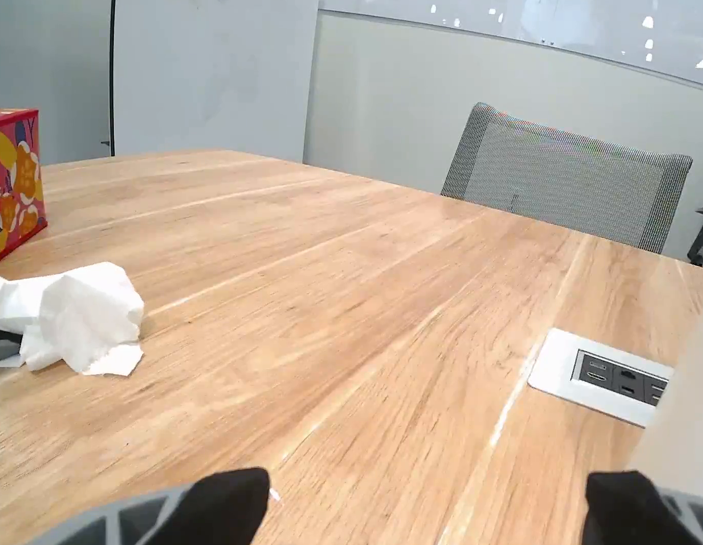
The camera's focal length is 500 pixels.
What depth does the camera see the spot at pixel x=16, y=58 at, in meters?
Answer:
Approx. 1.779m.
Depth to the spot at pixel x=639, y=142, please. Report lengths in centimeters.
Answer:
Approx. 219.2cm.
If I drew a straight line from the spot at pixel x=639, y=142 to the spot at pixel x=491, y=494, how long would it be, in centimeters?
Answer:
Approx. 244.8cm.
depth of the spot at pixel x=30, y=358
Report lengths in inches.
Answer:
Approx. 11.6in.
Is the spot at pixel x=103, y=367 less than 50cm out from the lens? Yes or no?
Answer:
Yes.
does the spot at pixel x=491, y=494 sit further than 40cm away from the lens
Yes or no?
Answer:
No.
